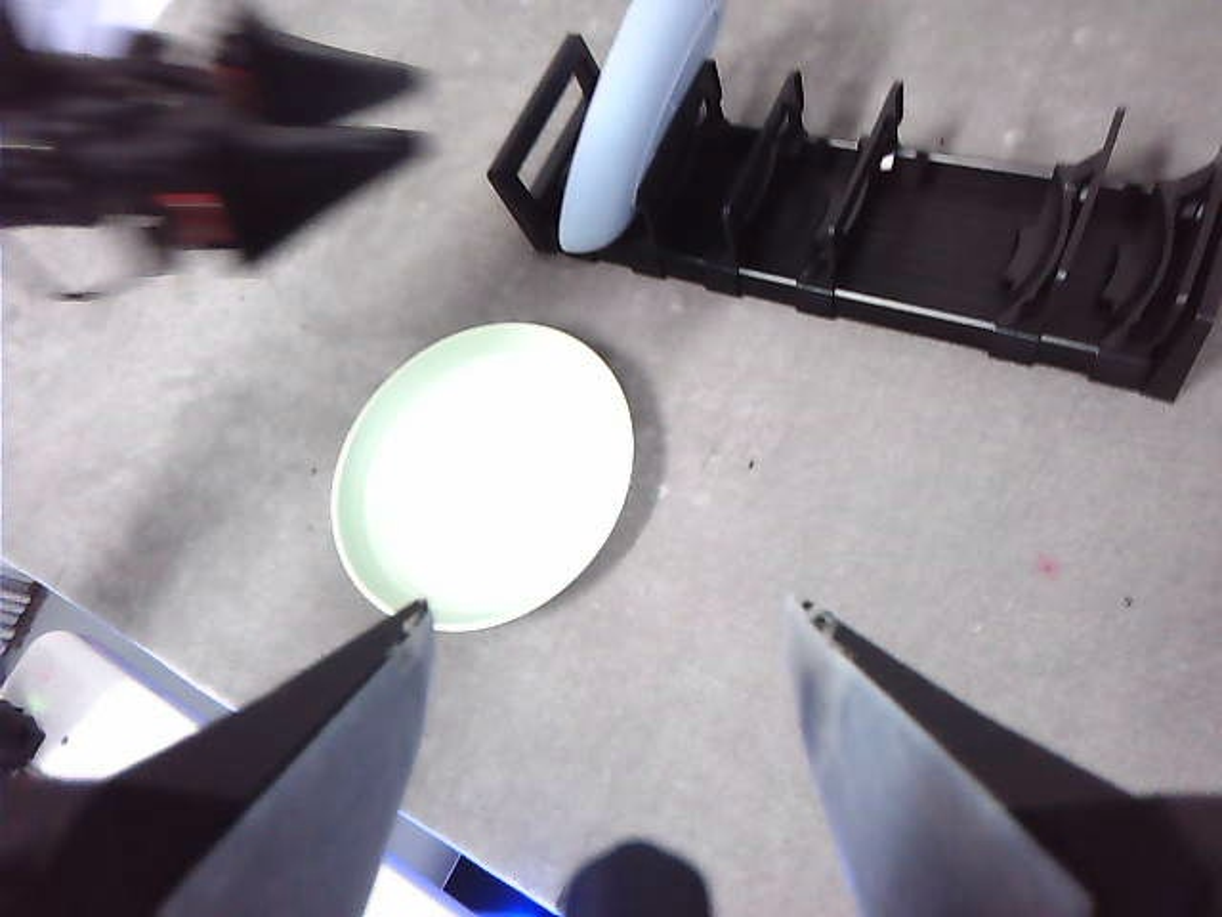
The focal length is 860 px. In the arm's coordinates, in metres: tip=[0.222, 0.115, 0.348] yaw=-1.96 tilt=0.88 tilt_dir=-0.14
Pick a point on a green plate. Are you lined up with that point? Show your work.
Green plate: at (485, 467)
Spot straight below the gripper: (823, 828)
Gap right in the image ~ -0.189 m
Gap up in the image ~ 0.213 m
Image right, in the arm's axes = (cos(yaw), sin(yaw)) = (cos(-1.96), sin(-1.96)) = (-0.379, -0.925)
Image up, in the arm's axes = (-sin(yaw), cos(yaw)) = (0.925, -0.379)
Move = gap right * image right + gap up * image up = -0.189 * (-0.379, -0.925) + 0.213 * (0.925, -0.379) = (0.269, 0.094) m
Goal = tip + move = (0.222, 0.115) + (0.269, 0.094) = (0.491, 0.209) m
Distance to move = sqrt(0.269**2 + 0.094**2) = 0.285 m
Lined up (within 0.02 m)? 0.285 >= 0.02, so no
